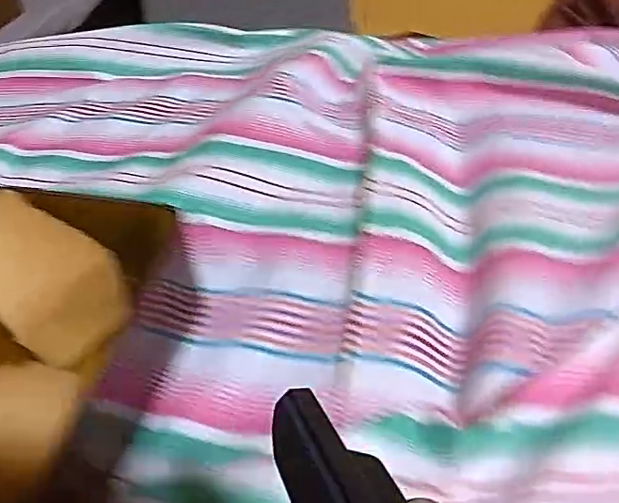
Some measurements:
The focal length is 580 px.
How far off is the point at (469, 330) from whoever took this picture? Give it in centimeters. 25.5 cm
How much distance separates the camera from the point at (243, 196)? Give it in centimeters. 31.2 cm
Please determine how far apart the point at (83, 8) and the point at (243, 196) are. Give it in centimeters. 61.7 cm
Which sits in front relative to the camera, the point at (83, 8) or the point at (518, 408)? the point at (518, 408)
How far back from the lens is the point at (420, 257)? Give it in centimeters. 27.8 cm
